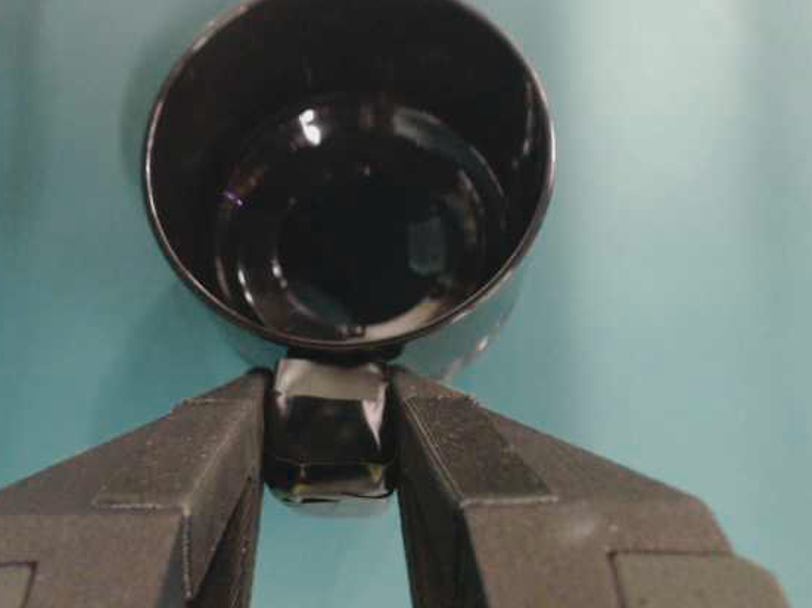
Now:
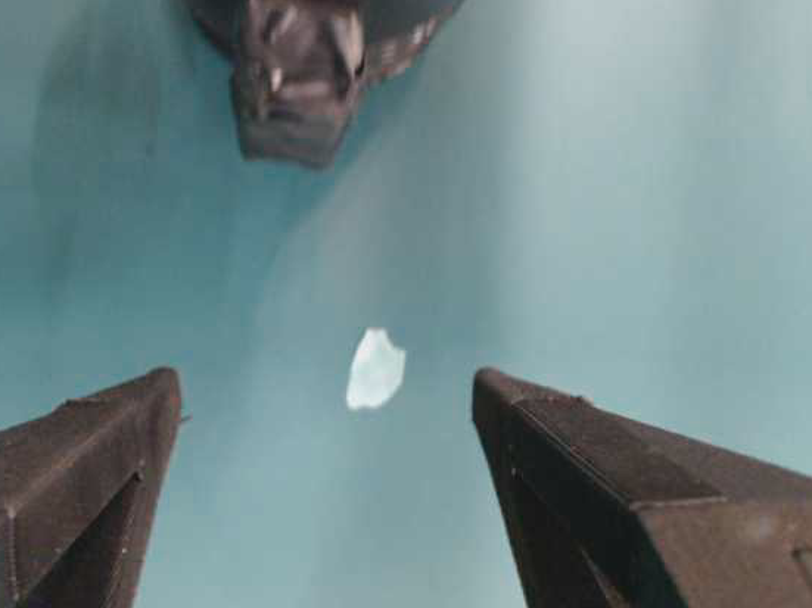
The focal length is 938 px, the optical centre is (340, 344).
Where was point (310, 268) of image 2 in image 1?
[386, 569]
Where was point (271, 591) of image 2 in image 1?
out of view
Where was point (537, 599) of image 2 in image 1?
on the gripper
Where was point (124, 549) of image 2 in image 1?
on the gripper
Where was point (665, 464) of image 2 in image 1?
on the gripper
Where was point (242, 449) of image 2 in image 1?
out of view
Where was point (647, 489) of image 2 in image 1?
on the gripper
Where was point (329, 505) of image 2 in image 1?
out of view
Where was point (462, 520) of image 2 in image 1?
out of view
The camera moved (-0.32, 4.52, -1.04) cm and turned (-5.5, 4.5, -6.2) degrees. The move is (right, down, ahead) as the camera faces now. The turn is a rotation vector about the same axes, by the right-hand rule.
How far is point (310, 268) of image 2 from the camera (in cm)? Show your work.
In image 1: (386, 569)
Lens distortion: small
With the camera's turn undone = (386, 569) rotated by (5.5, -4.5, 6.2) degrees = (293, 475)
Parallax in y = 475 - 268 = 207 px
Pixels from centre = 475 - 344 = 131 px
Depth = (focal length · move down - pixels from centre · move ahead) / parallax = (938 · 4.52 - 131 · (-1.04)) / 207 = (4239.76 - (-136.24)) / 207 = 4376 / 207 = 21.1 cm
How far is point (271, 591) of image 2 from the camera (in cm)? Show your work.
In image 1: out of view, so can't triangulate
Depth ≈ 20.0 cm
